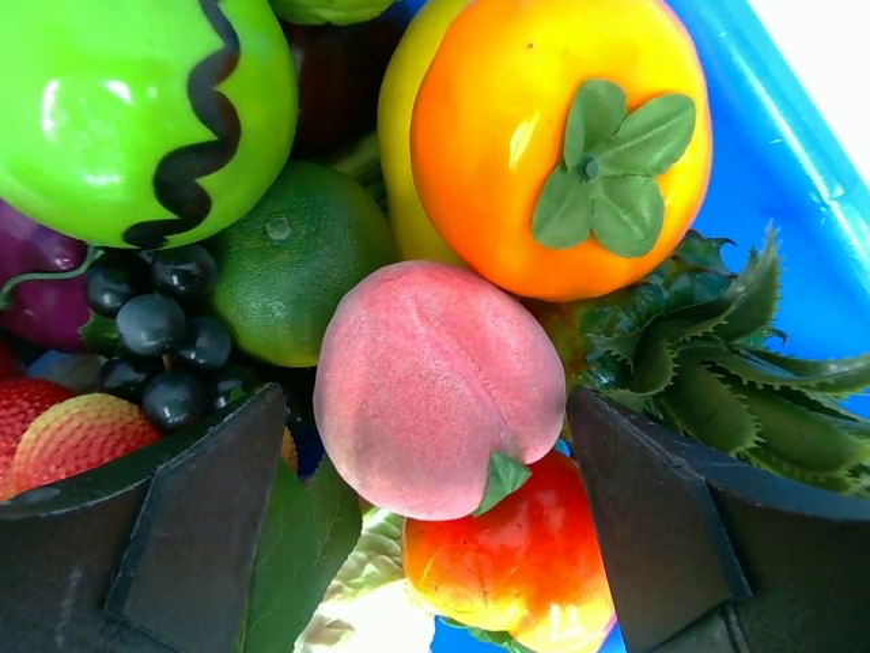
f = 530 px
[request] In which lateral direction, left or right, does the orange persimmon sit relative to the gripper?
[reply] right
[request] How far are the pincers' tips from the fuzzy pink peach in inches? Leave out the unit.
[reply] 0.6
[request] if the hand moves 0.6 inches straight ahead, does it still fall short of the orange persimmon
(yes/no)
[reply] Yes
